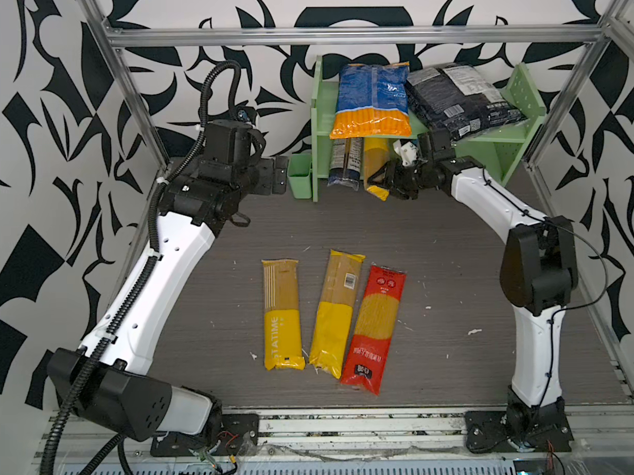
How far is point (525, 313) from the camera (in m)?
0.60
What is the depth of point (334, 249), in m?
1.02
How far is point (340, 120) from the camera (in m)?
0.88
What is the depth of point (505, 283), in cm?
61.1
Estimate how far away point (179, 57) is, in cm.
100.9
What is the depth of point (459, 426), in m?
0.76
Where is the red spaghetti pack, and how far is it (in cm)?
(368, 355), 82.1 cm
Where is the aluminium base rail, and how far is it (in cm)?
(418, 450), 73.4 cm
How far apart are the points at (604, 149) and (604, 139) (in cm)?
2.5
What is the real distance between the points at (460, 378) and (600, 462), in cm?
27.1
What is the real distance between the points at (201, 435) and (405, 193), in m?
0.61
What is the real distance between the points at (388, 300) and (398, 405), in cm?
21.7
